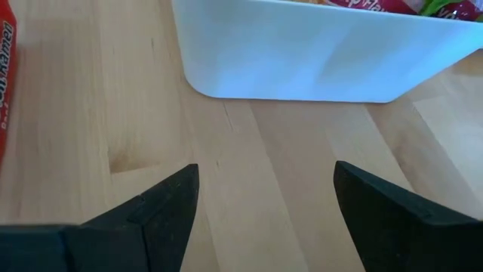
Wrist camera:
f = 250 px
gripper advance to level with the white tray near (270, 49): 4.6 centimeters
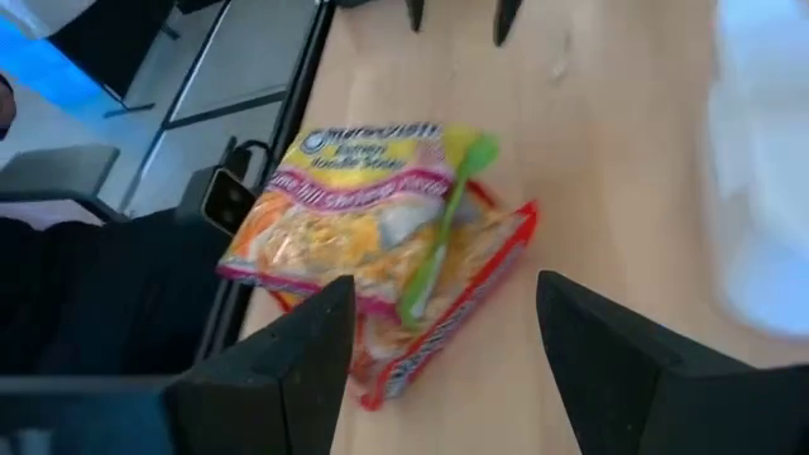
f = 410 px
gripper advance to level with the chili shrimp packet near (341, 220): 9.5 centimeters
